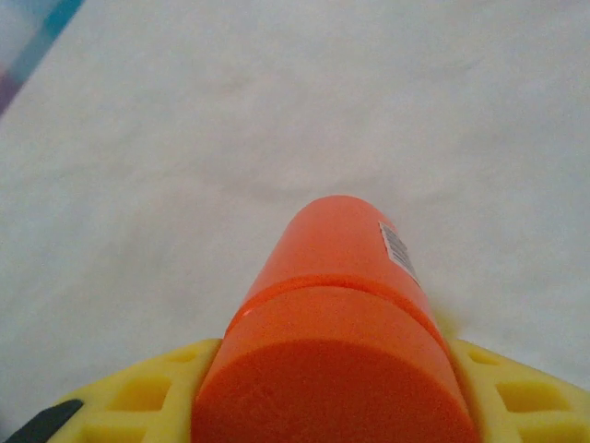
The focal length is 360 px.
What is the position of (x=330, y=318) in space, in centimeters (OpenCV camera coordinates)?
(0.7, 1.7, 6.4)

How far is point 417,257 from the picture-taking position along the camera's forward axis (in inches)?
12.82

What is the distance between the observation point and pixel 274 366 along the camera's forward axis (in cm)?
6.2

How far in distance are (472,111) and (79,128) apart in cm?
46.7

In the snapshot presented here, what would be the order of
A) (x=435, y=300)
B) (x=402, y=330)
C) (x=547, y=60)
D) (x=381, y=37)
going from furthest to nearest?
(x=381, y=37), (x=547, y=60), (x=435, y=300), (x=402, y=330)

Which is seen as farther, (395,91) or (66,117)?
(66,117)

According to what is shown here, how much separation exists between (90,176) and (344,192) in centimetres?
31.4

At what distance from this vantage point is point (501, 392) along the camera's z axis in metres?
0.065

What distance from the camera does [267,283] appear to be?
0.278 feet

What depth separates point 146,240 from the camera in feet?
1.322

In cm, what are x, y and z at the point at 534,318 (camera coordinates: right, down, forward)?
(19.8, 7.8, 29.1)

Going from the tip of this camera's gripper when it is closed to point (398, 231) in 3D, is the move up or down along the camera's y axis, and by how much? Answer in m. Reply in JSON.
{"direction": "up", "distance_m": 0.027}

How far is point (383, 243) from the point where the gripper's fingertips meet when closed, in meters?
0.042

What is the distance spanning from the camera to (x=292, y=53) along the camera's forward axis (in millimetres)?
413

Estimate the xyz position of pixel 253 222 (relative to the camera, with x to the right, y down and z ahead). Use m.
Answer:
(-0.039, 0.000, 0.375)

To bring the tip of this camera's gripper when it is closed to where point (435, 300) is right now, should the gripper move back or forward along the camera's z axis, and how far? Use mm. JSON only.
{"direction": "forward", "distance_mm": 221}

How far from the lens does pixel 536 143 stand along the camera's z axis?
1.059 ft

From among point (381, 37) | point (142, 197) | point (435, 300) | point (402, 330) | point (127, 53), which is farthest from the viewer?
point (127, 53)

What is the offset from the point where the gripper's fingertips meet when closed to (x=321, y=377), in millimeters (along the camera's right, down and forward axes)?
(4, -9, -32)

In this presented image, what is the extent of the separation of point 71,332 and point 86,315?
1.01 inches

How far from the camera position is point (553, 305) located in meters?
0.290

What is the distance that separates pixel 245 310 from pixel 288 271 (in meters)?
0.014

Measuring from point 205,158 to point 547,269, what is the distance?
34.7cm

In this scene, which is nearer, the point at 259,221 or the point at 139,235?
the point at 259,221

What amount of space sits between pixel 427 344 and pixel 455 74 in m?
0.364

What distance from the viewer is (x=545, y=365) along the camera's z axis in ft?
0.925

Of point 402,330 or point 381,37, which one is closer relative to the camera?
point 402,330
